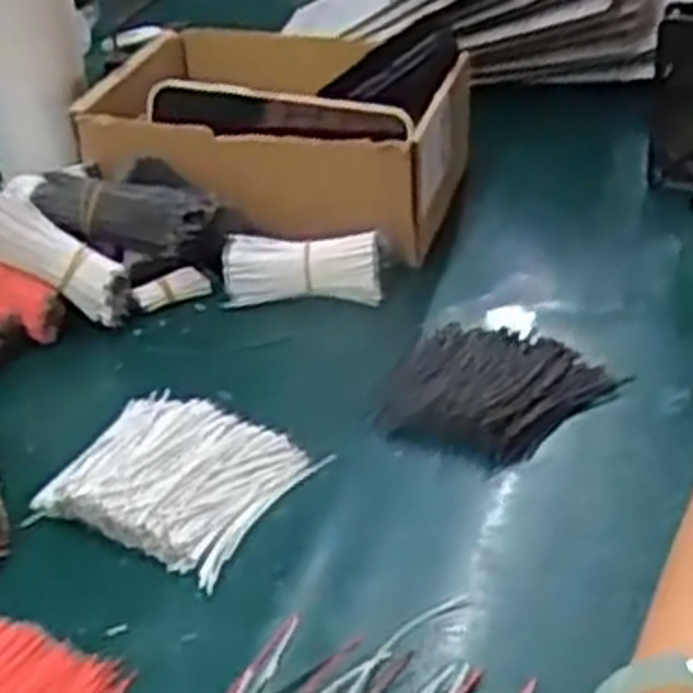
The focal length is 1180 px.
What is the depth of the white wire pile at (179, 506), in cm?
53.2
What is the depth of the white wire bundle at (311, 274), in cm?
66.3
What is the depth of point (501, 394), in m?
0.58
